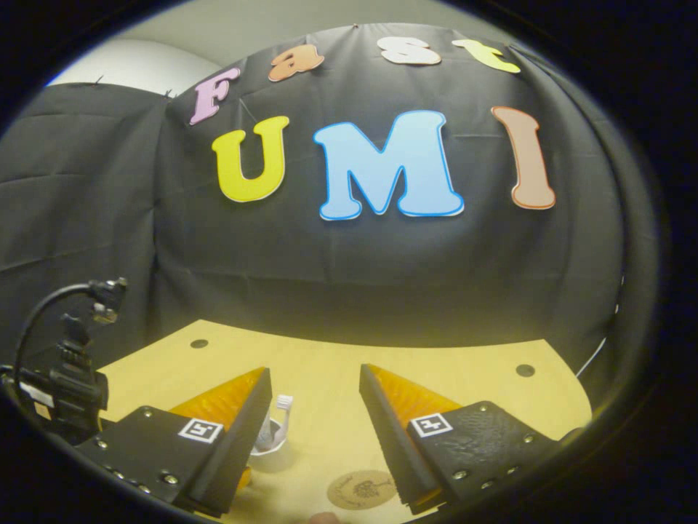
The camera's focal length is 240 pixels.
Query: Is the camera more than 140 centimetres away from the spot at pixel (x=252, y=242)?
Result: no
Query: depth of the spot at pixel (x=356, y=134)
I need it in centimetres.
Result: 54.3 centimetres
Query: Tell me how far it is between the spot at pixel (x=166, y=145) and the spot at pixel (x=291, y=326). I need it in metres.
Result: 1.170 metres
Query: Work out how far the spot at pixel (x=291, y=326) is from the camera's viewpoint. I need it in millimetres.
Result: 685 millimetres
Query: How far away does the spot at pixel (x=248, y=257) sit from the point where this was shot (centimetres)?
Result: 70.4 centimetres
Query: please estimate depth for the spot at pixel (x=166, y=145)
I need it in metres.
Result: 0.775 metres
